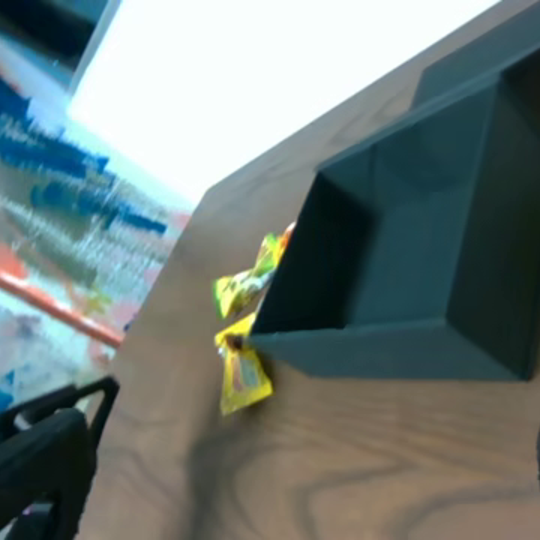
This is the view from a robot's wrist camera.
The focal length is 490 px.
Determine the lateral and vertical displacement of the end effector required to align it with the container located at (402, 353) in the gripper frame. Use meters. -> 0.056 right, 0.098 down
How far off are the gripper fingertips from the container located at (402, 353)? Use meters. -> 0.209
